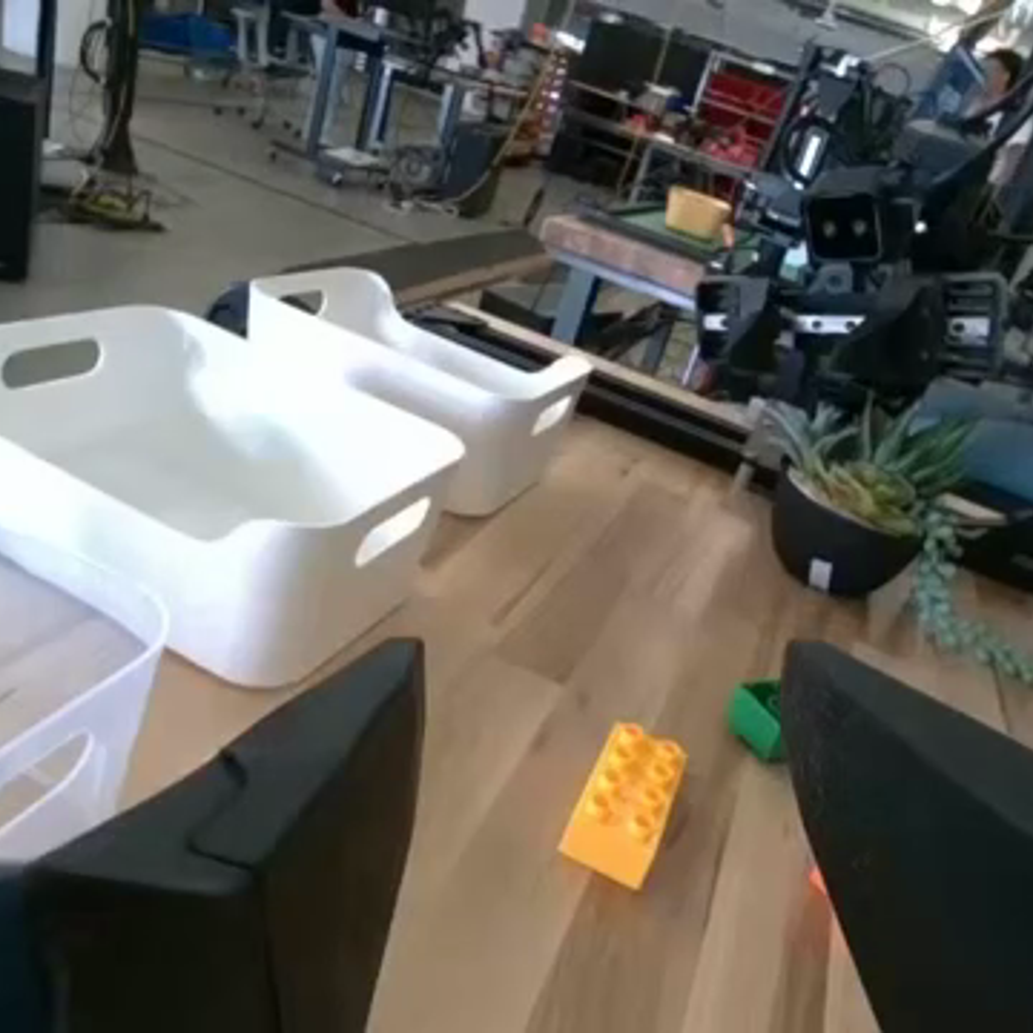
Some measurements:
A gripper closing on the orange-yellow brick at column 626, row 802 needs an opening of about 3.0 centimeters.
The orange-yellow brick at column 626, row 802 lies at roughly 33.4 centimeters from the camera.
